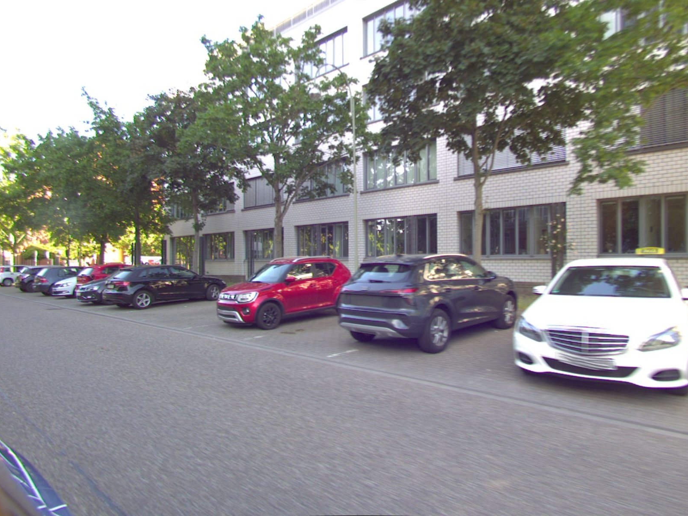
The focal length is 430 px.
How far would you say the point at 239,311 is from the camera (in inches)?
377

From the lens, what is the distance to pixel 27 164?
29361 mm

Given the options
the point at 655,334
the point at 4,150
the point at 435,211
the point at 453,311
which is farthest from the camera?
the point at 4,150

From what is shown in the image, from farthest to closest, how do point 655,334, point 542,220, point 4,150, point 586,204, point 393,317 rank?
point 4,150 > point 542,220 > point 586,204 > point 393,317 > point 655,334

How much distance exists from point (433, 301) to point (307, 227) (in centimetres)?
2012

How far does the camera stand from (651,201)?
1539cm

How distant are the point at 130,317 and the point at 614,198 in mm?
16278

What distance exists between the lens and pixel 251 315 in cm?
950

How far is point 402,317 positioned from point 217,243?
28.7 metres

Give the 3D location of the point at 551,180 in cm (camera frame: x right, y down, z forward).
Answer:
(795, -288, 1609)

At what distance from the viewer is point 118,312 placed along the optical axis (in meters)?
14.1

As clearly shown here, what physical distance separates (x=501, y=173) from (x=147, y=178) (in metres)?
16.5

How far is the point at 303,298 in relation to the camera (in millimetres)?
10415

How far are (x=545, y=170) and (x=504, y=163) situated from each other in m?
1.79

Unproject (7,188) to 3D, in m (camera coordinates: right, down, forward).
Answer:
(-26.01, -5.27, 34.50)

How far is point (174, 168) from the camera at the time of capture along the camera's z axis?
66.4ft

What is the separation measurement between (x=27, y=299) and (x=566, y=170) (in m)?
24.2

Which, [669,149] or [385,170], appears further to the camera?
[385,170]

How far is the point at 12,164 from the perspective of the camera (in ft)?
117

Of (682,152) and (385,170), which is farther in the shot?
(385,170)

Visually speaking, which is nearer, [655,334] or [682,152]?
[655,334]

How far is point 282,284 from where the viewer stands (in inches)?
397

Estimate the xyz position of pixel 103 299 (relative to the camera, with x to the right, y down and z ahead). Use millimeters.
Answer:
(-8031, 1350, 14787)
